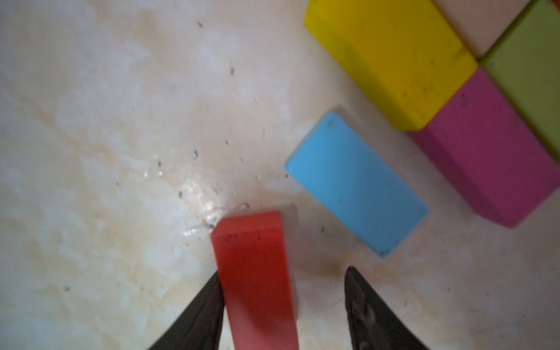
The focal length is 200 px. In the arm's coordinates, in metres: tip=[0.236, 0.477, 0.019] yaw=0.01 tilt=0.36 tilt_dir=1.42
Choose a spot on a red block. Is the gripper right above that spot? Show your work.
Red block: at (255, 273)
Going straight down, the gripper lands at: (281, 284)
Gap right in the picture: about -0.012 m
Gap up in the picture: about 0.012 m
Picture right, in the arm's axes = (cos(yaw), sin(yaw)) = (cos(0.01), sin(0.01)) = (1.000, 0.010)
Picture up, in the arm's axes = (-sin(yaw), cos(yaw)) = (-0.010, 1.000)
Move = gap right * picture right + gap up * picture up = -0.012 * (1.000, 0.010) + 0.012 * (-0.010, 1.000) = (-0.012, 0.012) m
Target = tip + move = (0.236, 0.477) + (-0.012, 0.012) = (0.224, 0.489) m
Distance to move = sqrt((-0.012)^2 + 0.012^2) = 0.017 m
Lined up (within 0.02 m)? 0.017 < 0.02, so yes
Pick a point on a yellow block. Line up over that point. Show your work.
Yellow block: at (390, 58)
Going straight down, the gripper lands at: (281, 284)
Gap right in the picture: about 0.037 m
Gap up in the picture: about 0.092 m
Picture right, in the arm's axes = (cos(yaw), sin(yaw)) = (cos(0.01), sin(0.01)) = (1.000, 0.010)
Picture up, in the arm's axes = (-sin(yaw), cos(yaw)) = (-0.010, 1.000)
Move = gap right * picture right + gap up * picture up = 0.037 * (1.000, 0.010) + 0.092 * (-0.010, 1.000) = (0.036, 0.092) m
Target = tip + move = (0.236, 0.477) + (0.036, 0.092) = (0.272, 0.569) m
Distance to move = sqrt(0.036^2 + 0.092^2) = 0.099 m
Lined up before the move (within 0.02 m)? 0.099 >= 0.02, so no
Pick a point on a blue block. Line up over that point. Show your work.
Blue block: at (357, 184)
Going straight down, the gripper lands at: (281, 284)
Gap right in the picture: about 0.028 m
Gap up in the picture: about 0.049 m
Picture right, in the arm's axes = (cos(yaw), sin(yaw)) = (cos(0.01), sin(0.01)) = (1.000, 0.010)
Picture up, in the arm's axes = (-sin(yaw), cos(yaw)) = (-0.010, 1.000)
Move = gap right * picture right + gap up * picture up = 0.028 * (1.000, 0.010) + 0.049 * (-0.010, 1.000) = (0.028, 0.049) m
Target = tip + move = (0.236, 0.477) + (0.028, 0.049) = (0.264, 0.526) m
Distance to move = sqrt(0.028^2 + 0.049^2) = 0.056 m
Lined up before the move (within 0.02 m)? 0.056 >= 0.02, so no
